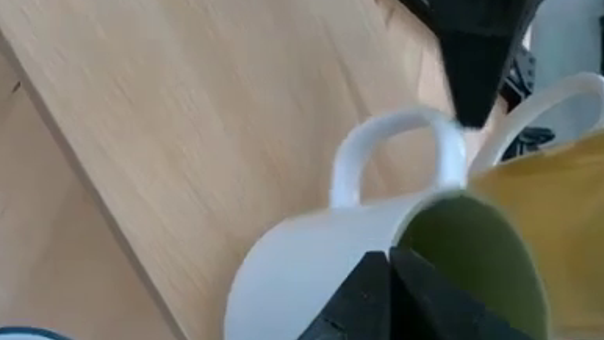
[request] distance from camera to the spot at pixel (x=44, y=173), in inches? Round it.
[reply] Approx. 12 in.
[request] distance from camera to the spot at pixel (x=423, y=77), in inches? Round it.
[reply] Approx. 22 in.
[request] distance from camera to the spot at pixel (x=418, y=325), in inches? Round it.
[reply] Approx. 3 in.
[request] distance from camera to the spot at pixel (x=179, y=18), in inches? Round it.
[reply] Approx. 9 in.
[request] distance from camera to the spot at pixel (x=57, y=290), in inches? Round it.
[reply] Approx. 12 in.
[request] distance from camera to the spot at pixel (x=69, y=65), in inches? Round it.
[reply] Approx. 8 in.
